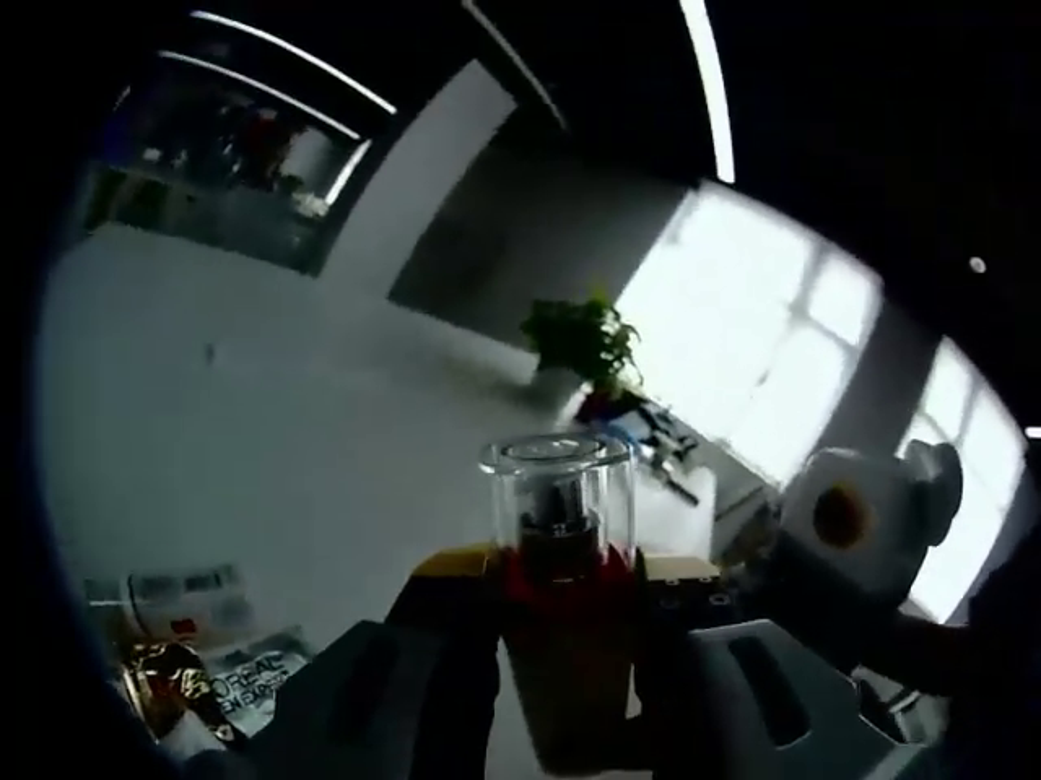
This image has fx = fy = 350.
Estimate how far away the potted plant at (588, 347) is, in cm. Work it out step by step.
Real span ≈ 27.3 cm
Edge pixels: (538, 353), (632, 343)
Apparent span = √((632 - 538)² + (353 - 343)²) = 95 px
Distance from the camera = focal length · real span / apparent span = 350 · 27.3 / 95 = 100.6 cm
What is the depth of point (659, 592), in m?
0.08
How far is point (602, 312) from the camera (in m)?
0.99
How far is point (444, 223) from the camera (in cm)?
289.7
